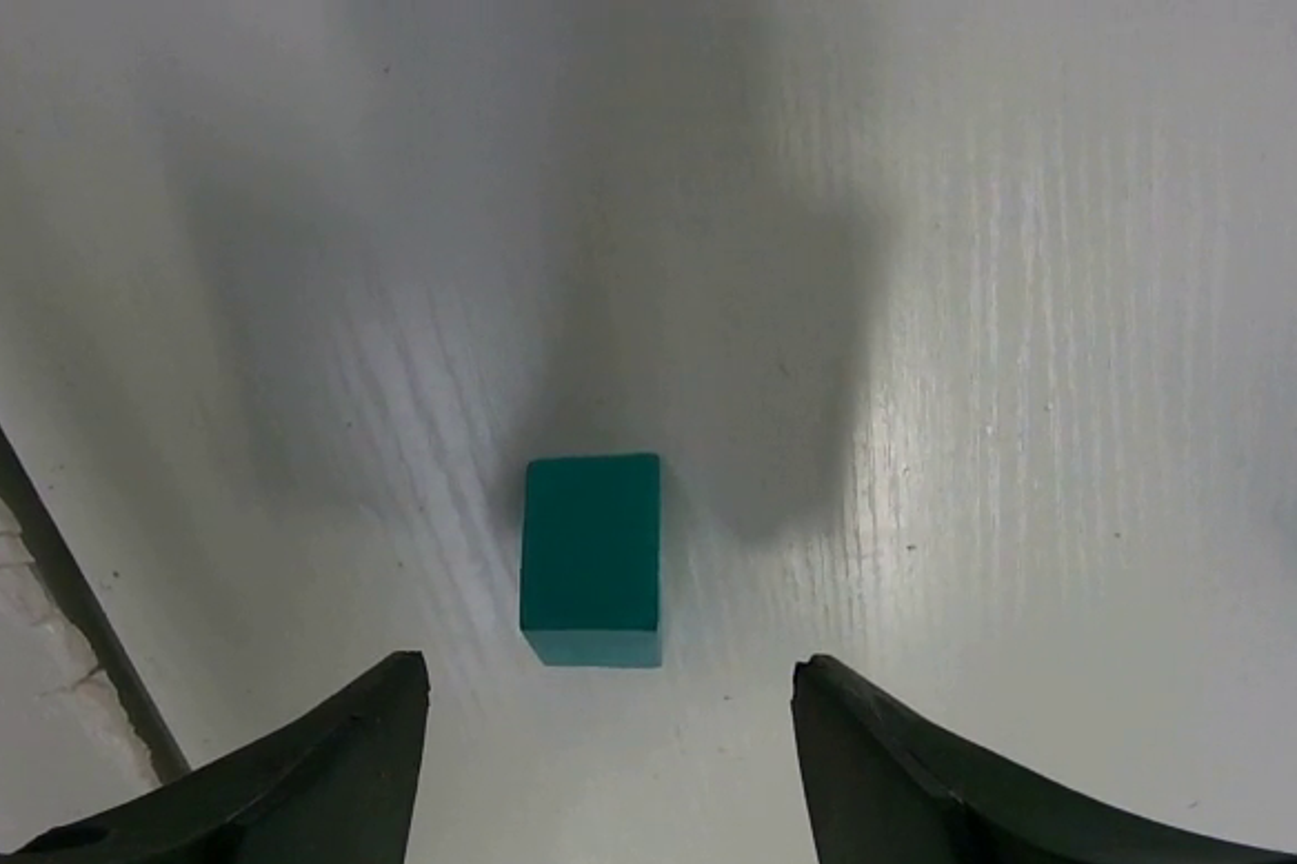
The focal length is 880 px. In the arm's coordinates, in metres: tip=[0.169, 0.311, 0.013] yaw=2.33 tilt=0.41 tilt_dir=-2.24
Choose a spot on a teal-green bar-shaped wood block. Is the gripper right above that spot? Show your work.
Teal-green bar-shaped wood block: pixel (591, 545)
Where the gripper would land: (612, 639)
Error right in the image ≈ -0.004 m
Error up in the image ≈ 0.013 m
Image right, in the arm's axes = (cos(yaw), sin(yaw)) = (cos(2.33), sin(2.33)) = (-0.688, 0.725)
Image up, in the arm's axes = (-sin(yaw), cos(yaw)) = (-0.725, -0.688)
Move = error right · image right + error up · image up = -0.004 · (-0.688, 0.725) + 0.013 · (-0.725, -0.688) = (-0.007, -0.012) m
Goal = tip + move = (0.169, 0.311) + (-0.007, -0.012) = (0.162, 0.299) m
Length of the move = √((-0.007)² + (-0.012)²) = 0.014 m
Lined up (within 0.02 m)? 0.014 < 0.02, so yes
